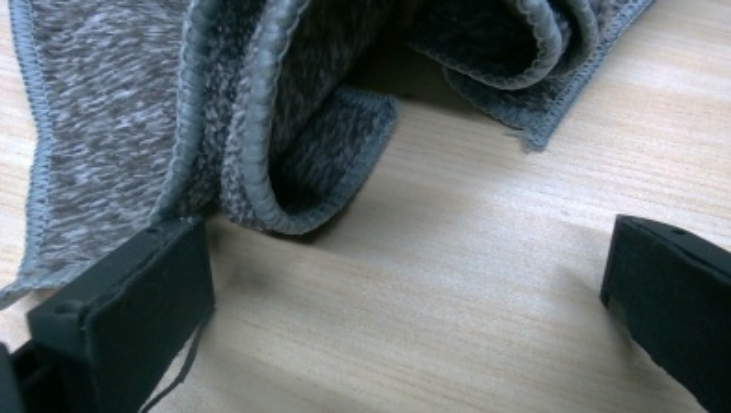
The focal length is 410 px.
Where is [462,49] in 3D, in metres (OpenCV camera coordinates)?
(0.027, -0.044, 0.111)

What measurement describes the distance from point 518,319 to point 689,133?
0.267ft

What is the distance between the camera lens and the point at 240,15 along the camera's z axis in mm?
72

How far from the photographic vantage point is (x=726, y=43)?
0.135 m

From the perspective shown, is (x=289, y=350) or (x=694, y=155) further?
(x=694, y=155)

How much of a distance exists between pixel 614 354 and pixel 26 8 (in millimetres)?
184

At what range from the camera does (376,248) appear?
0.343 feet

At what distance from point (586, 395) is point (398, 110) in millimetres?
88

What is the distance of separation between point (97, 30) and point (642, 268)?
0.489 ft

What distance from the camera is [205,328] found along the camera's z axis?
9.6 centimetres

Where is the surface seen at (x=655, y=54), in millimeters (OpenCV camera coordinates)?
(98, -51, 133)

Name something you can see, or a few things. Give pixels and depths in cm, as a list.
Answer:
- grey cloth (162, 97): 10.5 cm

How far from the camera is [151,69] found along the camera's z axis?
108 mm

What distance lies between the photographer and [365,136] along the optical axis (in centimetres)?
11.5

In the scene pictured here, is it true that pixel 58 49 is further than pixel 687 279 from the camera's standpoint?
Yes

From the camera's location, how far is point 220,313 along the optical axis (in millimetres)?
98

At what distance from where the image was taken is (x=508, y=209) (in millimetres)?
109

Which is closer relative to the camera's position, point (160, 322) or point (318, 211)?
point (160, 322)
